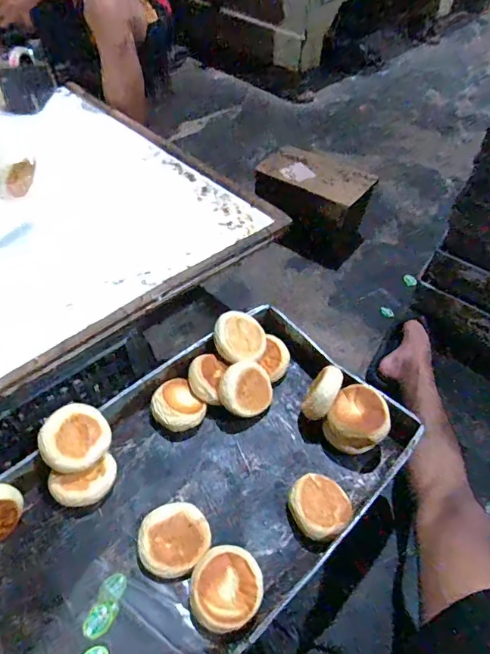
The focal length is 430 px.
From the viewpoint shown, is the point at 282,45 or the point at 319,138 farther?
the point at 282,45

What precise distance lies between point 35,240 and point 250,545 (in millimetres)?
690

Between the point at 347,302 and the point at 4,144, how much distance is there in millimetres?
977

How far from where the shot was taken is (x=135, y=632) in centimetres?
55.4

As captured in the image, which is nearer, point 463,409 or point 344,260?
point 463,409

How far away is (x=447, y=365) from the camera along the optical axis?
1.089m

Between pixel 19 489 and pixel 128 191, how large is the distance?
648 millimetres

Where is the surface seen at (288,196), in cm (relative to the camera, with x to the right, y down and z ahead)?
(12.2, -36.8, 123.8)

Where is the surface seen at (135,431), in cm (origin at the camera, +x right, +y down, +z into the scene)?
(-18.4, 17.5, 72.0)

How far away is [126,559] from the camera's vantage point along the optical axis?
0.610 meters

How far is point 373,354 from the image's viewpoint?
1.045m

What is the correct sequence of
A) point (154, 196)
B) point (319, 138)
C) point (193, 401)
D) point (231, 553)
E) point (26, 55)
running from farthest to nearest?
point (319, 138), point (26, 55), point (154, 196), point (193, 401), point (231, 553)

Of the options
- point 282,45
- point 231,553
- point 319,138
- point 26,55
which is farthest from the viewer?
point 282,45

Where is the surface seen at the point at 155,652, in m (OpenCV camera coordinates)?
(-0.114, 0.414, 0.542)

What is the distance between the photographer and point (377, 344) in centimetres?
106.3

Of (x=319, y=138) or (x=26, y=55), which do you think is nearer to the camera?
(x=26, y=55)

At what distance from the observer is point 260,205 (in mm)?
924

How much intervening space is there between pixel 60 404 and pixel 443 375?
899 millimetres

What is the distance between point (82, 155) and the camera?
1097 mm

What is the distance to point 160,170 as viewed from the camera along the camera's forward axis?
103.2 centimetres

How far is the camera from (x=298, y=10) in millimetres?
1670

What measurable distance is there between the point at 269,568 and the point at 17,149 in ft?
3.594

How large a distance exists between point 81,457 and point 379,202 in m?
1.111
